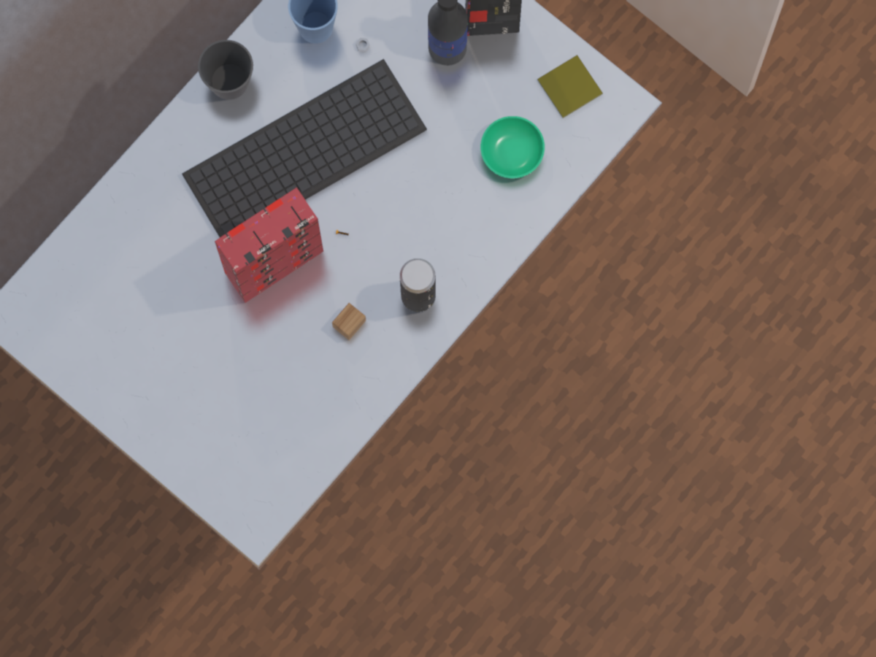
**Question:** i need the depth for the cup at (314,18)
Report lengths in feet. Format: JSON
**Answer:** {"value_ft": 15}

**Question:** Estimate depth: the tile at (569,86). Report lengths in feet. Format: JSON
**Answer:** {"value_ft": 14}

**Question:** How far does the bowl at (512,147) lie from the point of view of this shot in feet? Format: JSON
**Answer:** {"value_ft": 14}

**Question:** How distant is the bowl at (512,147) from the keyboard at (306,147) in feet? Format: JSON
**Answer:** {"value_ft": 1}

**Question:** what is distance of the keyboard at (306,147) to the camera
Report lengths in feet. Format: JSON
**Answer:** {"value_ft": 14}

